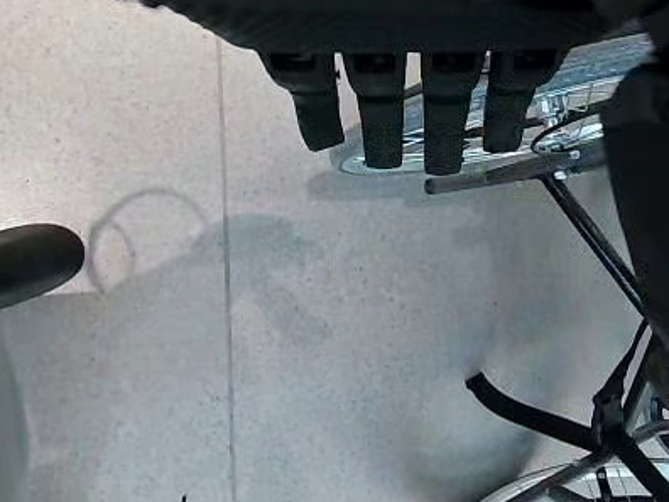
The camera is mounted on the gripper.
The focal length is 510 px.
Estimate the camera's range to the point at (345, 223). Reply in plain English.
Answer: Depth: 25.9 in.
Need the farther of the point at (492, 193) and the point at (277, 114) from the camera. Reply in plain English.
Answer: That would be the point at (492, 193).
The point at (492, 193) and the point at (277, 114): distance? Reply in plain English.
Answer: I'd say 13.5 in.
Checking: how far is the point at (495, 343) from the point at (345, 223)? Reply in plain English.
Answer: It comes to 11.5 in.
